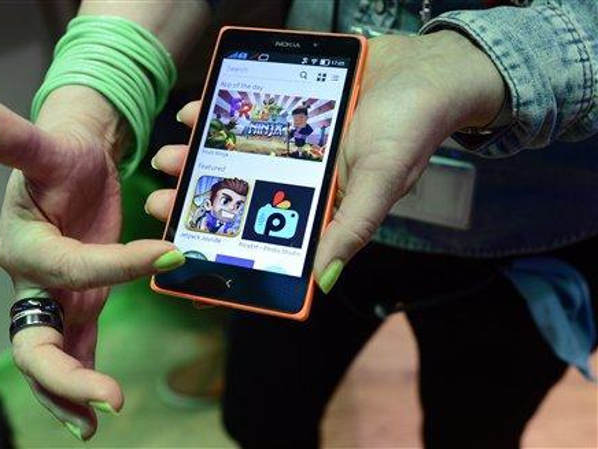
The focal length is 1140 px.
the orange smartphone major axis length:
5.6 inches
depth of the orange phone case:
21.9 inches
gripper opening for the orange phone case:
2.8 inches
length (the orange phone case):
5.3 inches
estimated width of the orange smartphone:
2.9 inches
